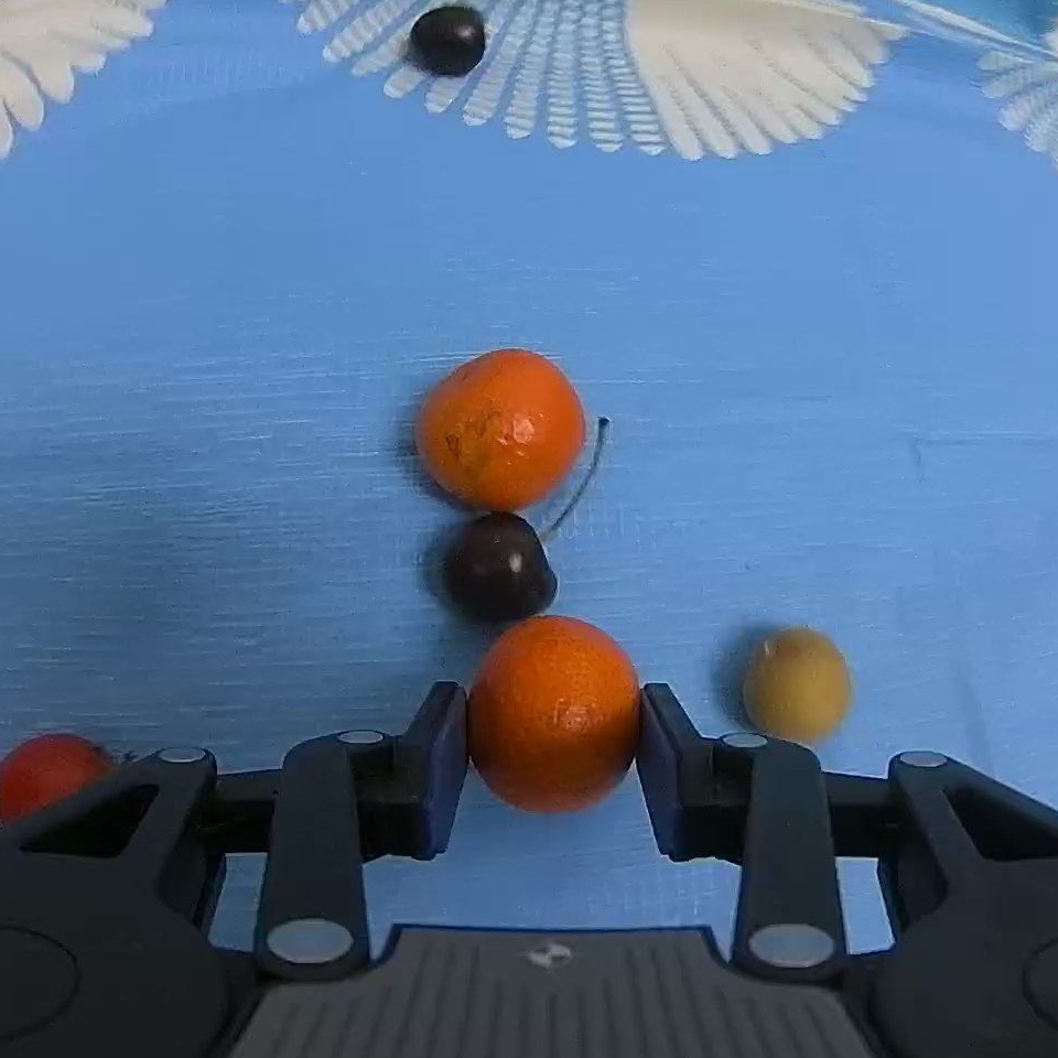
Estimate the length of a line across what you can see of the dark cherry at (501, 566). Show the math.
Real span: about 2.5 cm
Edge pixels: (442, 592), (545, 548)
Span in the image = sqrt((545 - 442)^2 + (592 - 548)^2) = 112 px
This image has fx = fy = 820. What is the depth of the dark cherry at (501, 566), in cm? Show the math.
Depth = focal length * real span / span in the image = 820 * 2.5 / 112 = 18.3 cm
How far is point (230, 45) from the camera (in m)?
0.25
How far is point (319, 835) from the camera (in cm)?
7.8
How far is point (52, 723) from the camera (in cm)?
16.0
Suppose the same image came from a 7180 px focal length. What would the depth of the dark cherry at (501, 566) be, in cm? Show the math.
Depth = focal length * real span / span in the image = 7180 * 2.5 / 112 = 160.3 cm
